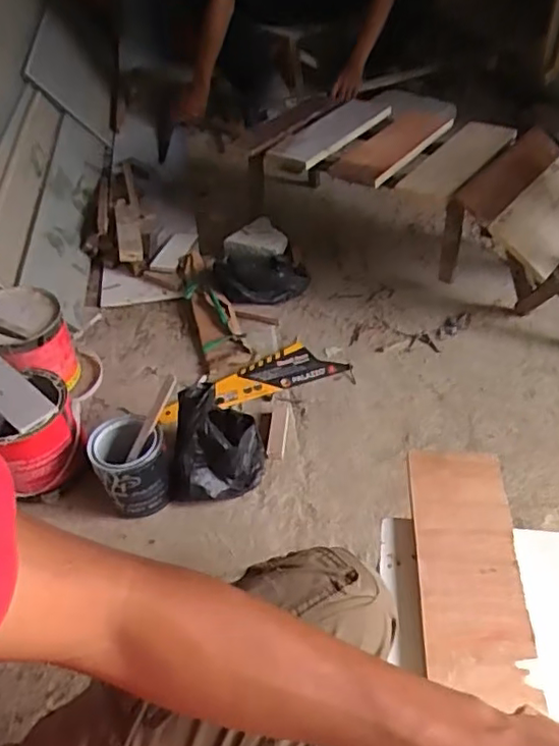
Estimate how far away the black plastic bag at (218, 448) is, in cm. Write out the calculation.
Edge pixels: (204, 379), (204, 502)
Real size ~ 19.4 cm
Size in pixels = 502 - 379 = 123 px
Focal length ~ 610 px
Distance from the camera = focal length * real size / size in pixels = 610 * 19.4 / 123 = 96.2 cm
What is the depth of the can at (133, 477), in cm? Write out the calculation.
Edge pixels: (128, 414), (128, 517)
Real size ~ 15.8 cm
Size in pixels = 517 - 414 = 103 px
Distance from the camera = focal length * real size / size in pixels = 610 * 15.8 / 103 = 93.6 cm
